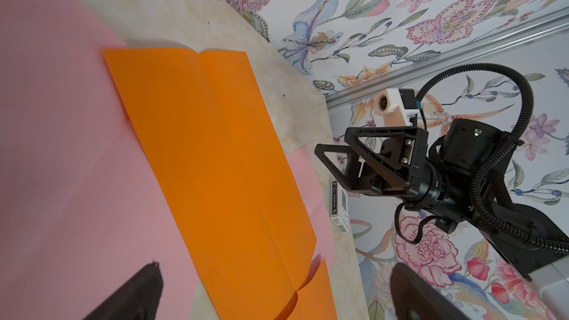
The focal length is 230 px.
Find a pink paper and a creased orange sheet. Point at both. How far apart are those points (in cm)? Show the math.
Pink paper: at (58, 213), depth ≈ 12.0 cm
Creased orange sheet: at (250, 259), depth ≈ 23.6 cm
Offset in the image plane ≈ 11.4 cm
Depth offset = 23.6 − 12.0 = 11.6 cm
Total distance = √(offset in the image plane² + depth offset²) = √(11.4² + 11.6²) = 16.3 cm
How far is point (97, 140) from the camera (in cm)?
14.3
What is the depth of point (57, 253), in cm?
11.6
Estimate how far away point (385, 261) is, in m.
0.626
